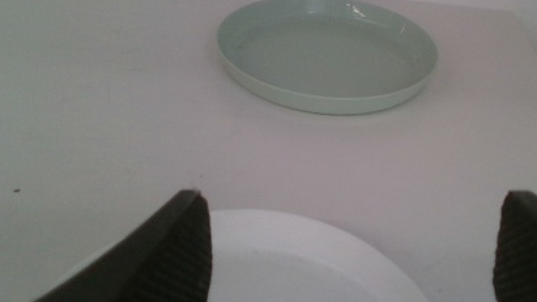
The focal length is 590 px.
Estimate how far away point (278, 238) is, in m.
0.313
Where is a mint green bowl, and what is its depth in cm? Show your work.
Location: (331, 56)
Edge pixels: (217, 41), (432, 68)
Size in the image = sqrt((432 - 217)^2 + (68 - 41)^2) = 217 px
Physical size ≈ 18.5 cm
Depth = focal length * physical size / size in the image = 590 * 18.5 / 217 = 50.3 cm
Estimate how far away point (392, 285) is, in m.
0.293
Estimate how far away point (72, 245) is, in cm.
31.1
